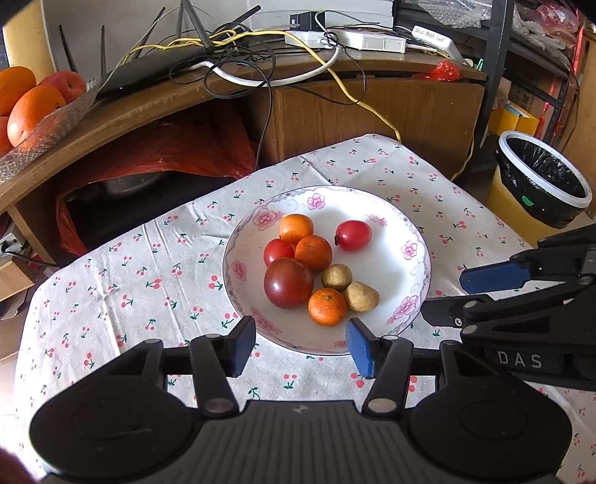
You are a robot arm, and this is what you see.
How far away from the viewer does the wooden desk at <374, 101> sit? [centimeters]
About 35.9 centimeters
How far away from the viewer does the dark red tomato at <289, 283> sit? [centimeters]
About 21.1 centimeters
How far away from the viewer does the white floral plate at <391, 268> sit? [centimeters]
About 25.0 centimeters
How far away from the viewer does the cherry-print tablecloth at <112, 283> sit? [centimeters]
About 25.7 centimeters
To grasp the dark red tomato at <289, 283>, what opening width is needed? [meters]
About 0.040 meters
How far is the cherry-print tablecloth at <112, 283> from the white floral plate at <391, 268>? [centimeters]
About 29.5 centimeters
